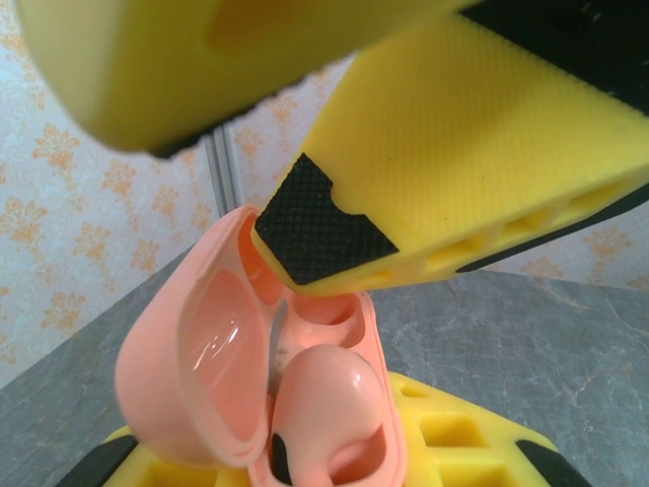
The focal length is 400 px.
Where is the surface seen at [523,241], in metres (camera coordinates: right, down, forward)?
(0.038, 0.000, 0.074)

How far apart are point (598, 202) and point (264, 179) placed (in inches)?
27.00

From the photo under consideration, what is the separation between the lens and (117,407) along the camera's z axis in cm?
40.3

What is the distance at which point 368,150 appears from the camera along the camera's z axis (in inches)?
2.54

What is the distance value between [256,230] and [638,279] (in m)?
0.691

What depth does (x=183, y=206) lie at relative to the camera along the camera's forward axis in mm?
674

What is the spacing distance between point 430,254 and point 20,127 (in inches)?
20.05

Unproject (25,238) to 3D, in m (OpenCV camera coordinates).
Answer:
(-0.328, -0.006, 0.441)

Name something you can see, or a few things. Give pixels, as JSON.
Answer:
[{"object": "coral case", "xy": [203, 375]}]

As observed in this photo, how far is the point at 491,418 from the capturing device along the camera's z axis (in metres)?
0.066

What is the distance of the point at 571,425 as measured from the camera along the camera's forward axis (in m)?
0.354

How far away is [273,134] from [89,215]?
0.313 meters

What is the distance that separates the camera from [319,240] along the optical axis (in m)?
0.062

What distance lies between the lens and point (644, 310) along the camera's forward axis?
481 mm

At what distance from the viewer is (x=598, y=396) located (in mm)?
379

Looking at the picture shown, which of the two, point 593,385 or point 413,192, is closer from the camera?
point 413,192

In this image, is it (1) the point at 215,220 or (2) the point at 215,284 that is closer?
(2) the point at 215,284

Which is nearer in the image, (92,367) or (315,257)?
(315,257)
